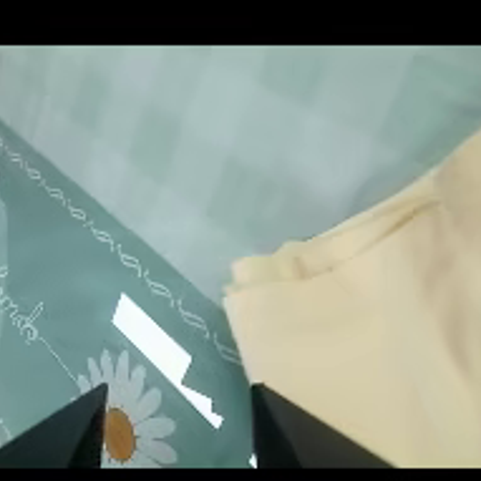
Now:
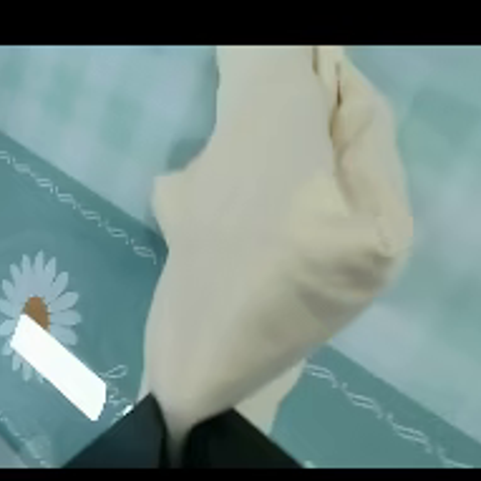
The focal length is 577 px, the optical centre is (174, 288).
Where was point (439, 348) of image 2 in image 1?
out of view
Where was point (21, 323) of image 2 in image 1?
hidden
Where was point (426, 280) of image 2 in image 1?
out of view
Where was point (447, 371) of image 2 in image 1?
out of view
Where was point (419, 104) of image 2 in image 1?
out of view
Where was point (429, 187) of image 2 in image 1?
out of view
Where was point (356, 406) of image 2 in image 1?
out of view
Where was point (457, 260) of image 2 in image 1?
out of view
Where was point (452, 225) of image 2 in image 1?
out of view
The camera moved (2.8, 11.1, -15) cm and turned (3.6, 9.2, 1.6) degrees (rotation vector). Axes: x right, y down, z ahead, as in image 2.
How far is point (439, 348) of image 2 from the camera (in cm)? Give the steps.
Match in image 1: out of view, so can't triangulate
Estimated depth ≈ 33.2 cm
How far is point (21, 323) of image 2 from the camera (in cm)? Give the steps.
Match in image 1: hidden, so can't triangulate
Estimated depth ≈ 58.6 cm
